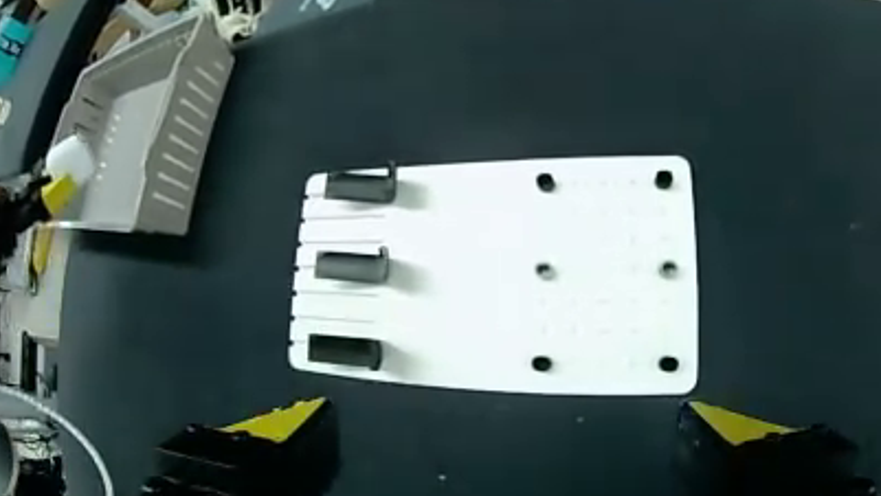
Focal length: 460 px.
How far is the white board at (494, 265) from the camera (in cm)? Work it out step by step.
Real span ≈ 15.7 cm
Endpoints: (494, 163), (494, 389)
Span in pixels = 389 - 163 = 226 px
Distance from the camera = focal length · real span / span in pixels = 460 · 15.7 / 226 = 32.0 cm
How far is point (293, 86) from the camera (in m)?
0.41
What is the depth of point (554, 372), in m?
0.29
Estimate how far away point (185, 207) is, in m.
0.40
